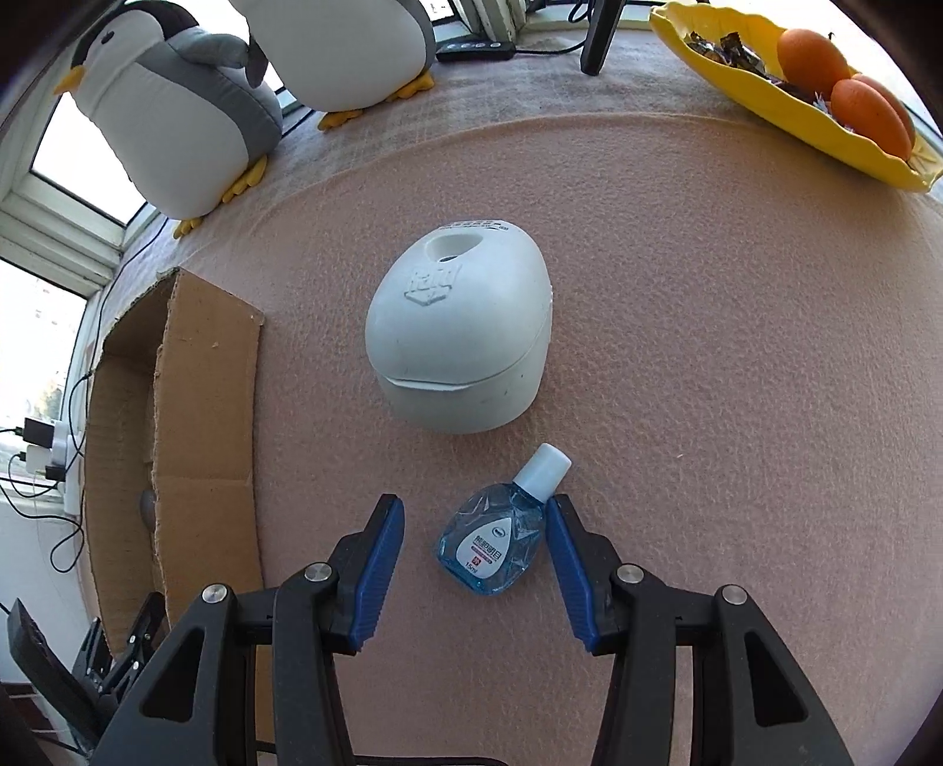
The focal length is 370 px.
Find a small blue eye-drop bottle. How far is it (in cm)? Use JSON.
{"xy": [489, 541], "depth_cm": 10.6}
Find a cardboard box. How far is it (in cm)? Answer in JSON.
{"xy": [168, 426], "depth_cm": 11.3}
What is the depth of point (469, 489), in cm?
13.5
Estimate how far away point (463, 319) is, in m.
0.085
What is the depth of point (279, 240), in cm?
19.9
